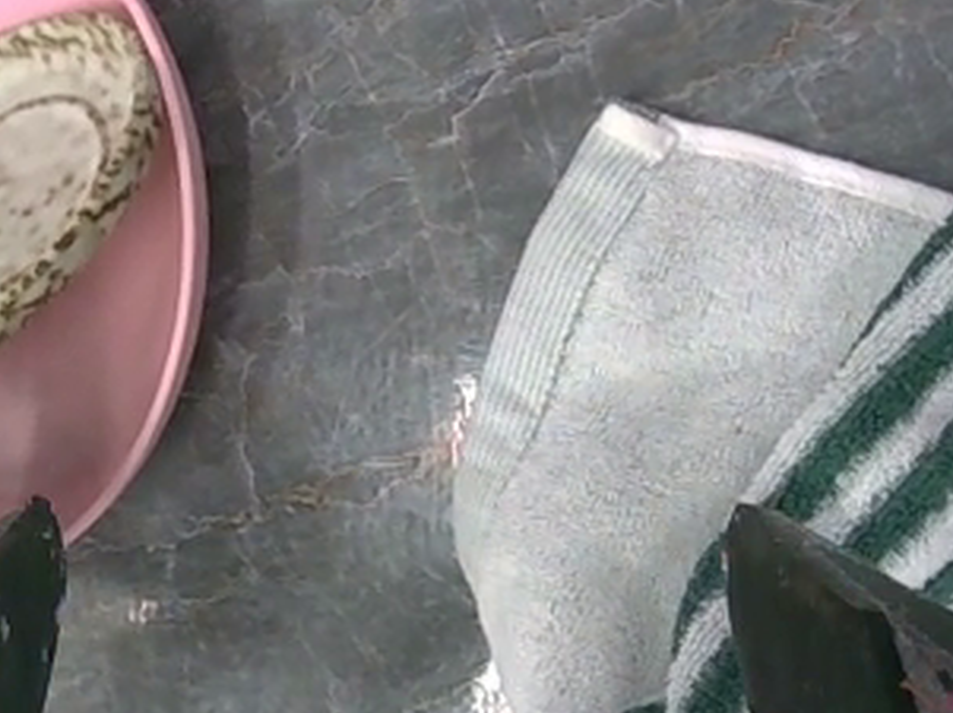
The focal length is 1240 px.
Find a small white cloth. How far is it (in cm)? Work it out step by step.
Position in the image: (707, 270)
Endpoints: (487, 642), (783, 147)
Size in pixels = √((783 − 487)² + (642 − 147)²) = 577 px
Physical size ≈ 12.2 cm
Depth = focal length × physical size ÷ size in pixels = 1240 × 12.2 ÷ 577 = 26.2 cm
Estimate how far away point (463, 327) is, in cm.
29.9
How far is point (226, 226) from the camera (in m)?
0.33
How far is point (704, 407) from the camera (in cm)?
26.3
